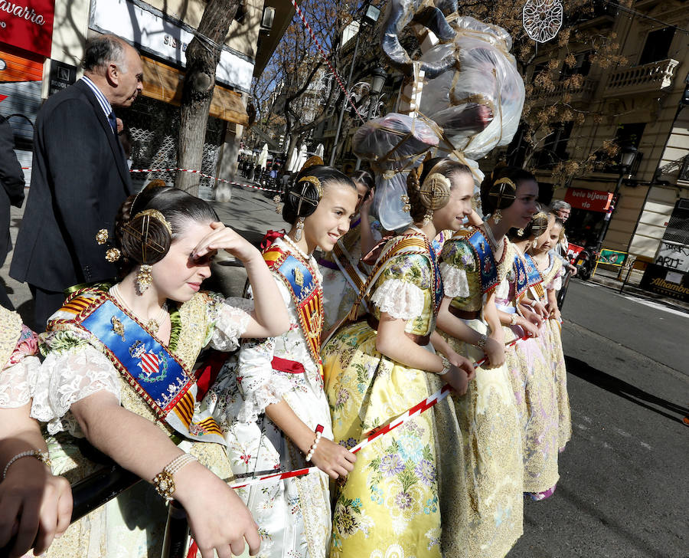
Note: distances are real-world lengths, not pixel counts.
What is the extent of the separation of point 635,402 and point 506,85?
435 centimetres

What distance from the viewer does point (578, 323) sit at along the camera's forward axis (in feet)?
28.7

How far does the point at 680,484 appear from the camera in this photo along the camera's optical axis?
3.66 metres

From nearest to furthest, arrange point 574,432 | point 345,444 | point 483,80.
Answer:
point 345,444, point 483,80, point 574,432

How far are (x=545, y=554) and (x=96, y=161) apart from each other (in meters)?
3.42

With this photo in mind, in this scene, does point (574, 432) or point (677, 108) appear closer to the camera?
point (574, 432)

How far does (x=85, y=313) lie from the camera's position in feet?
3.94

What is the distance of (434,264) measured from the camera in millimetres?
2012

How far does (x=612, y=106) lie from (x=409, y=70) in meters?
20.4

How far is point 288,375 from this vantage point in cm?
174

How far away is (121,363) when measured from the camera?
1207mm

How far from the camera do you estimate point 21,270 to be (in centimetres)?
202

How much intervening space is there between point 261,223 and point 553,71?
1689cm

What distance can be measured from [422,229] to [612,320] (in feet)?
31.8

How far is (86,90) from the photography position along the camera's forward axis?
83.0 inches

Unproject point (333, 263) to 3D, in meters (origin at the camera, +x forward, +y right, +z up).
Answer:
(3.14, -0.08, 0.12)

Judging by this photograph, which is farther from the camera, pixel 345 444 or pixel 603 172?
pixel 603 172

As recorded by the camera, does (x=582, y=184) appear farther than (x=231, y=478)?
Yes

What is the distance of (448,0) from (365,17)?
211 inches

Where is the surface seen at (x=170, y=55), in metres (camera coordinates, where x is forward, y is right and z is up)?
(9.98, -4.16, 5.33)

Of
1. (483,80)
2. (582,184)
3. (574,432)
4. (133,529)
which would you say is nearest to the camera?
(133,529)

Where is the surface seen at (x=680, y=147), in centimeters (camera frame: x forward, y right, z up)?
(1648, 1328, 518)

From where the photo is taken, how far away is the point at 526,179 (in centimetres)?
275
